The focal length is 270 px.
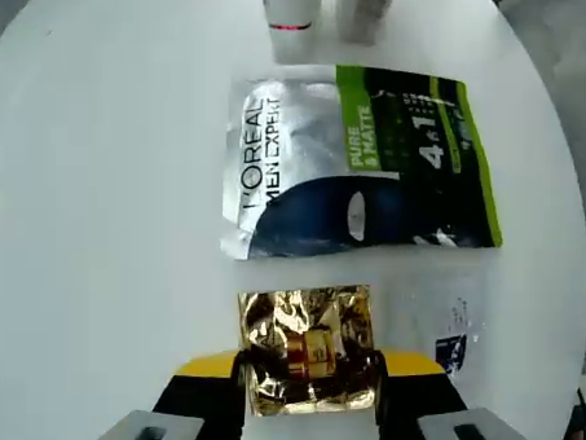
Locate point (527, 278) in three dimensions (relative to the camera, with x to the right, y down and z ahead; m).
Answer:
(0.151, 0.035, 0.126)

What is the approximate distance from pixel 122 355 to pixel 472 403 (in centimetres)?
20.8

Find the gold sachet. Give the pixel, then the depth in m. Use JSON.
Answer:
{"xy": [307, 351], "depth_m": 0.114}

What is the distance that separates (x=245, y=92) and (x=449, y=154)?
4.98 inches

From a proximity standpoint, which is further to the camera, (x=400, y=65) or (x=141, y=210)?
(x=400, y=65)

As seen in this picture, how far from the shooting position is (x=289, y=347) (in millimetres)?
115

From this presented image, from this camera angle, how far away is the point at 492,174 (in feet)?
0.462

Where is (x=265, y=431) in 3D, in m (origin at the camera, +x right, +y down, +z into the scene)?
(-0.015, 0.109, 0.110)

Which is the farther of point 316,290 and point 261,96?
point 261,96

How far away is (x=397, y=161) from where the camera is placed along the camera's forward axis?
0.137 m

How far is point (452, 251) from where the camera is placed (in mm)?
130

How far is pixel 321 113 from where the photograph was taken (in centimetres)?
14.5

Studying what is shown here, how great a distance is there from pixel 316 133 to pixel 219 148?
0.173 feet

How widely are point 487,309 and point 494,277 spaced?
0.020m

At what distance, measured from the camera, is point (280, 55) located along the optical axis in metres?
0.151

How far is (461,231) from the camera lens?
0.427 feet

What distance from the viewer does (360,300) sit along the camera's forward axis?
12.1 centimetres
